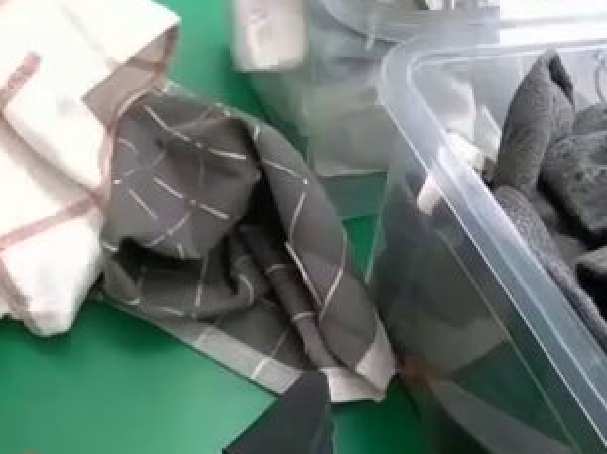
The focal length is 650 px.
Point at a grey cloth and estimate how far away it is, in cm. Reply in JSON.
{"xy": [233, 266], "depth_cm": 32.9}
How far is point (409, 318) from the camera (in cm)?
31.1
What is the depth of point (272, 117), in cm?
43.8
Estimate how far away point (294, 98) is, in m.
0.388
